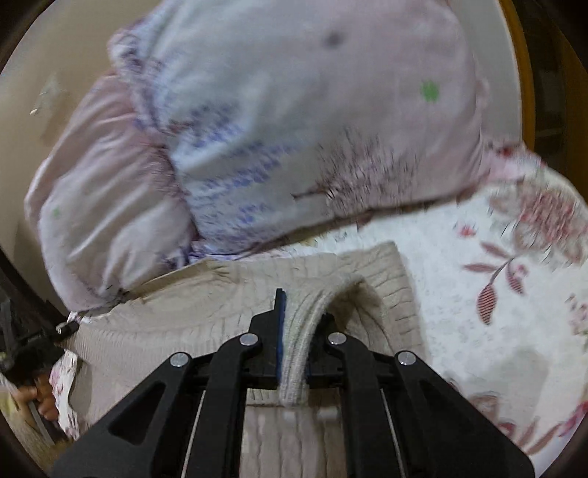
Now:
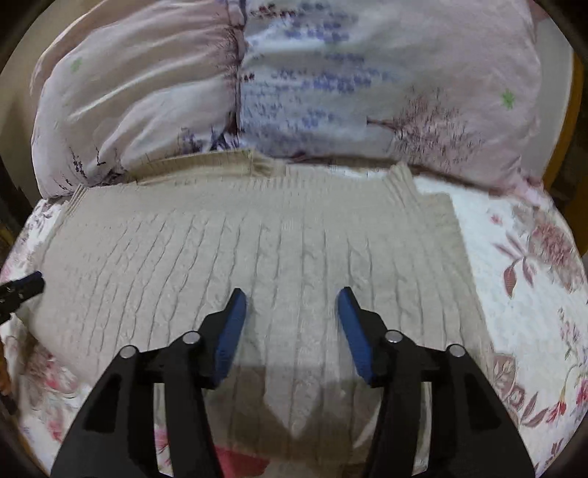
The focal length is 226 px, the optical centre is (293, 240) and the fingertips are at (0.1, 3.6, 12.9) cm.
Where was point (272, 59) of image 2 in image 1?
[195, 174]
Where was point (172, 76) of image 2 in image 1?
[131, 210]
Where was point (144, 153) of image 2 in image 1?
[137, 276]
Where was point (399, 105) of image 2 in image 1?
[315, 168]
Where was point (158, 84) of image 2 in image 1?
[124, 220]
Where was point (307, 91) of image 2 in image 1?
[232, 192]
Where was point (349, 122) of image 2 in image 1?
[278, 205]
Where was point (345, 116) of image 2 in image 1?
[272, 201]
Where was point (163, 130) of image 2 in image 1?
[142, 258]
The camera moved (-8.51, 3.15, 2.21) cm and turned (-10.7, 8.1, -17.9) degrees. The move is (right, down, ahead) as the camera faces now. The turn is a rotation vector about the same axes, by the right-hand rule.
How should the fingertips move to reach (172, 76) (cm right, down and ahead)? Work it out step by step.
Match in image 1: (131, 210)
Lens distortion: large, but it mostly cancels out here
With the camera's turn undone = (131, 210) rotated by (10.7, -8.1, 17.9) degrees = (91, 94)
Disparity in x = 91 - 172 = -81 px
Pixels from centre = 91 - 293 = -202 px
Depth = (focal length * move right - pixels from centre * move ahead) / disparity = (226 * (-8.51) - (-202) * 2.21) / (-81) = (-1923.26 - (-446.42)) / (-81) = -1476.84 / (-81) = 18.2 cm
Right of the camera ≈ -14.1 cm
Down from the camera ≈ -19.1 cm
Offset = (right, down, depth) - fingertips = (-14.1, -19.1, 18.2) - (0.1, 3.6, 12.9) = (-14.2, -22.7, 5.3) cm
Between the fingers? no
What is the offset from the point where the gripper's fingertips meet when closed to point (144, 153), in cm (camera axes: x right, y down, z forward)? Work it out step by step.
Match in image 1: (137, 276)
Lens distortion: too large to triangulate
Depth ≈ 20.6 cm
Right of the camera ≈ -17.3 cm
Down from the camera ≈ -10.1 cm
Offset = (right, down, depth) - fingertips = (-17.3, -10.1, 20.6) - (0.1, 3.6, 12.9) = (-17.4, -13.7, 7.7) cm
Between the fingers? no
